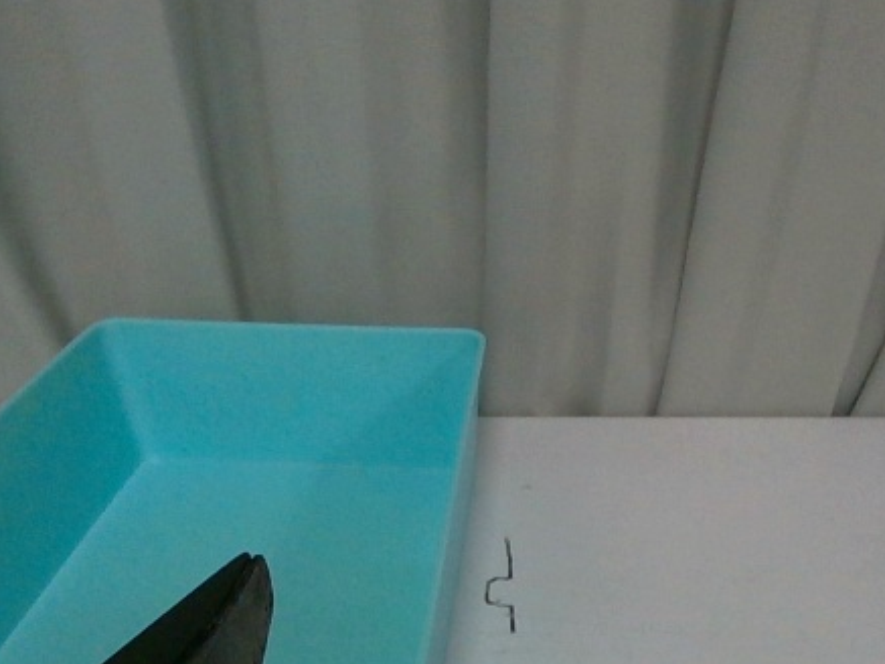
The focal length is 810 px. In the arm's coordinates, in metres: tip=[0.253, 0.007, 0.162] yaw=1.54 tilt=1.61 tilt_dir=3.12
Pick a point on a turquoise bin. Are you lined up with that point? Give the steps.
Turquoise bin: at (169, 521)
Spot straight below the gripper: below the picture
Error right in the picture ≈ -0.210 m
Error up in the picture ≈ 0.316 m
Picture right, in the arm's axes = (cos(yaw), sin(yaw)) = (cos(1.54), sin(1.54)) = (0.031, 1.000)
Picture up, in the arm's axes = (-sin(yaw), cos(yaw)) = (-1.000, 0.031)
Move = error right × picture right + error up × picture up = -0.210 × (0.031, 1.000) + 0.316 × (-1.000, 0.031) = (-0.323, -0.200) m
Goal = tip + move = (0.253, 0.007) + (-0.323, -0.200) = (-0.070, -0.193) m
Distance to move = √((-0.323)² + (-0.200)²) = 0.380 m
Lined up (within 0.02 m)? 0.380 ≥ 0.02, so no
